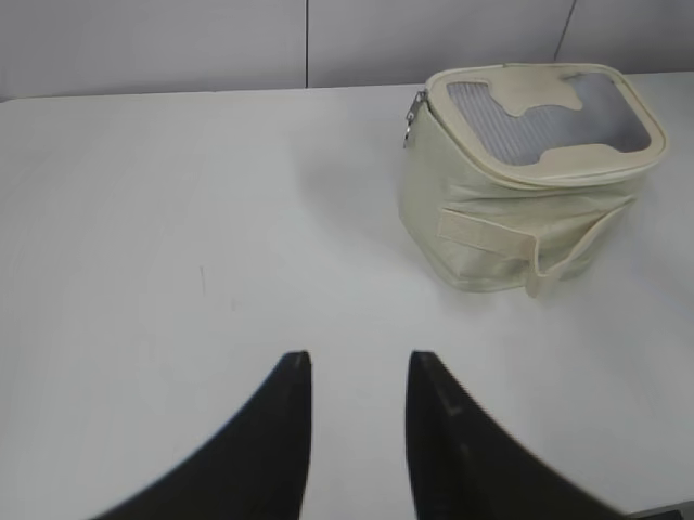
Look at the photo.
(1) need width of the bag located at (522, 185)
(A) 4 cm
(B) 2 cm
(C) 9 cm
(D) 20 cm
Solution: D
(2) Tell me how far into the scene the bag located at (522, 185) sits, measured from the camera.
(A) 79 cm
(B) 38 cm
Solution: B
